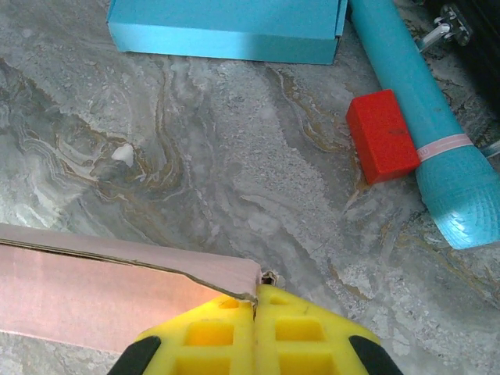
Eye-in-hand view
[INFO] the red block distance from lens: 8.2 in.
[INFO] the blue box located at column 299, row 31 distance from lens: 9.4 in.
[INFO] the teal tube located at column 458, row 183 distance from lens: 7.3 in.
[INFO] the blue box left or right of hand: Right.
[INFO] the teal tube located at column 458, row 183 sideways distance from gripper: Right 5.0 in.
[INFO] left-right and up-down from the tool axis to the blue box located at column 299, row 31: Right 1.5 in, up 3.2 in.
